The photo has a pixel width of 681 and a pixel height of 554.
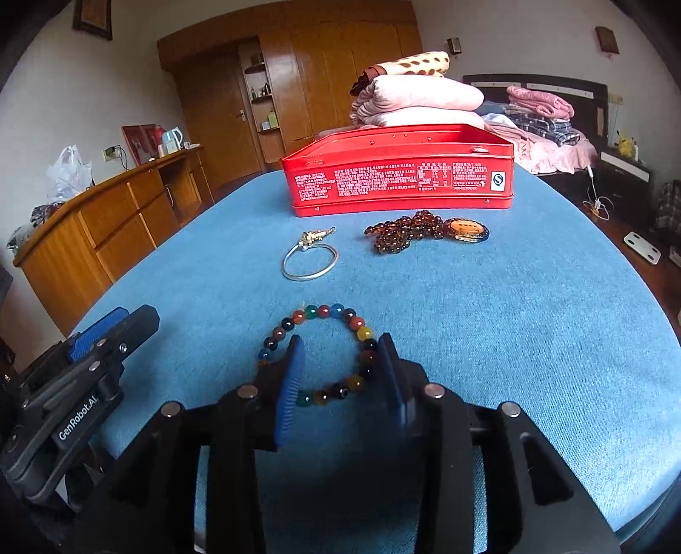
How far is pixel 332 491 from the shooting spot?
7.4 cm

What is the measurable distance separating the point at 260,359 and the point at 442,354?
0.308ft

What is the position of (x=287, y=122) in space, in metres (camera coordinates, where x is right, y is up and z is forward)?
(-0.695, 2.047, 2.914)

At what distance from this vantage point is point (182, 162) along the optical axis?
1545mm

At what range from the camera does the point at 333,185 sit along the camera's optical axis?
0.258 metres

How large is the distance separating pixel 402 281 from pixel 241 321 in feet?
0.354

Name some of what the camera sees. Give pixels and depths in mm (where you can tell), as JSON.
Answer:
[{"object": "silver bangle", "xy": [310, 259]}, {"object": "multicoloured bead bracelet", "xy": [316, 352]}, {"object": "red tin", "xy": [400, 183], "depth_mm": 241}]

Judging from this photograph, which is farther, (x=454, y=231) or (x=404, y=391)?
(x=454, y=231)

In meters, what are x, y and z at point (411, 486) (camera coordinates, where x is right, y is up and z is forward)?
(0.026, -0.075, 0.070)

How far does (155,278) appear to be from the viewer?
0.248m

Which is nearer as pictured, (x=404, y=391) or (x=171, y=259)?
(x=404, y=391)

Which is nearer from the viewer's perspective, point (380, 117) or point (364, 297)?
point (364, 297)

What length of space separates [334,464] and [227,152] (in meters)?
4.143

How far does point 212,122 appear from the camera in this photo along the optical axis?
9.833ft

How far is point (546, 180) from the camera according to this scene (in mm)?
1107

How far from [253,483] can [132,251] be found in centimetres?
108.9

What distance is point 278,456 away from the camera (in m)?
0.089

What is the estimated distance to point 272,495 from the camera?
7.4cm
